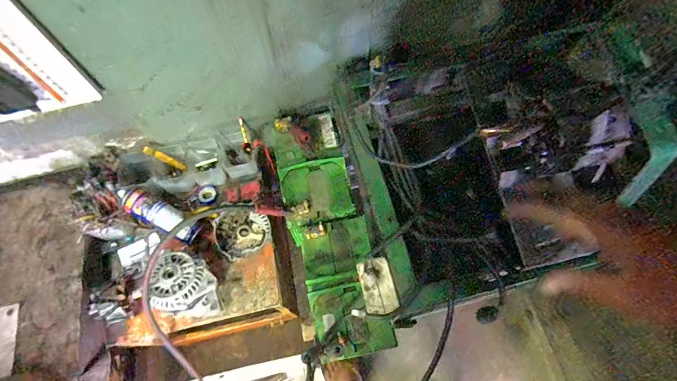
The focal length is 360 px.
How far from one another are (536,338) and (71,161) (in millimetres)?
1628

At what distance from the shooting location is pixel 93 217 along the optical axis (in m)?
0.89

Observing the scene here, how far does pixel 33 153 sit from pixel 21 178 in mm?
161

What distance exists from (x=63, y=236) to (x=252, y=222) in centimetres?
48.7

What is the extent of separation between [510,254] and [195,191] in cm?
83.0

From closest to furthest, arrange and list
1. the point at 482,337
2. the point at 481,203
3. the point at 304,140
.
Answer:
the point at 481,203 < the point at 304,140 < the point at 482,337

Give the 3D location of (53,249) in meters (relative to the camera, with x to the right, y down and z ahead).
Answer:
(-0.736, 0.152, 0.929)

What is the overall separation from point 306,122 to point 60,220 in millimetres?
693

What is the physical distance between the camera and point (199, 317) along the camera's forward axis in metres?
0.91

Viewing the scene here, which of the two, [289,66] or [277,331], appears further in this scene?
[277,331]

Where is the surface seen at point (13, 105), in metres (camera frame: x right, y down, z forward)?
(-0.622, -0.162, 0.689)

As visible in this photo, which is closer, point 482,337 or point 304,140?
point 304,140

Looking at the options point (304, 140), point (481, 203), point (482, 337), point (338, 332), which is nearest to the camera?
point (481, 203)

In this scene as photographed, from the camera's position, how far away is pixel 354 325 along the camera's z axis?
781mm

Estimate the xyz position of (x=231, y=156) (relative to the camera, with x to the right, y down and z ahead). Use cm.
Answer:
(-30.0, -9.5, 100.7)

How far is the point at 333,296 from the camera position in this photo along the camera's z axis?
79.6cm

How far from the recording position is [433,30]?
0.68 metres

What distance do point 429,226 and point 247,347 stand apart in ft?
3.44

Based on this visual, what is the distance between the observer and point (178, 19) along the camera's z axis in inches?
30.38

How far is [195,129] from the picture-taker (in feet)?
3.15

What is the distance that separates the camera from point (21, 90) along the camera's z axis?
67.5 cm

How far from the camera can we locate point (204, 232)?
3.054ft
